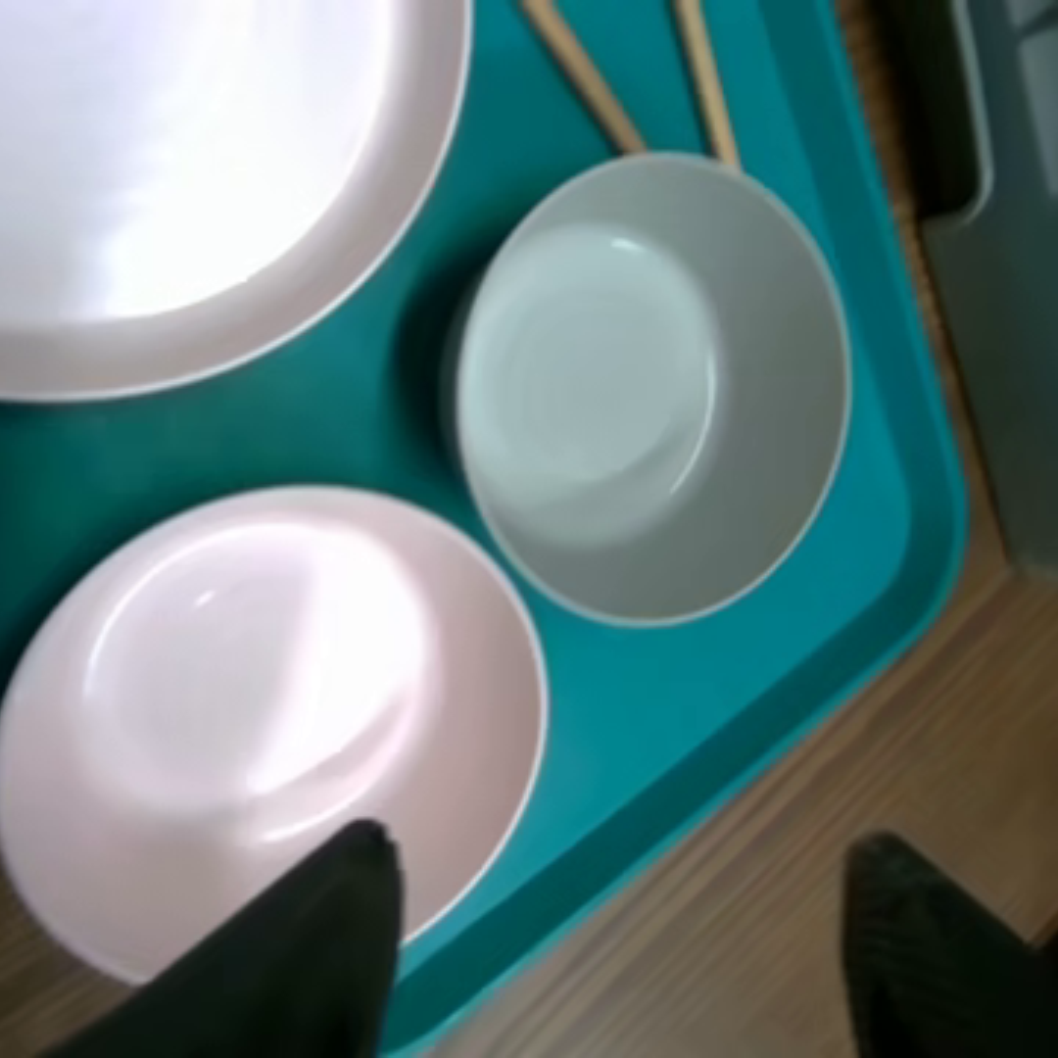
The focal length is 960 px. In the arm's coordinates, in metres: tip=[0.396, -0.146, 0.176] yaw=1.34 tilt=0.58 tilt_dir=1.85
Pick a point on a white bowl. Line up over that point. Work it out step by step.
White bowl: pixel (653, 377)
Where the gripper would land: (285, 555)
Offset right in the image: about 0.110 m
Offset up in the image: about 0.043 m
Image right, in the arm's axes = (cos(yaw), sin(yaw)) = (cos(1.34), sin(1.34)) = (0.229, 0.973)
Image up, in the arm's axes = (-sin(yaw), cos(yaw)) = (-0.973, 0.229)
Move = offset right * image right + offset up * image up = 0.110 * (0.229, 0.973) + 0.043 * (-0.973, 0.229) = (-0.017, 0.117) m
Goal = tip + move = (0.396, -0.146) + (-0.017, 0.117) = (0.379, -0.029) m
Distance to move = sqrt((-0.017)^2 + 0.117^2) = 0.118 m
Lined up already (within 0.02 m)? 0.118 >= 0.02, so no
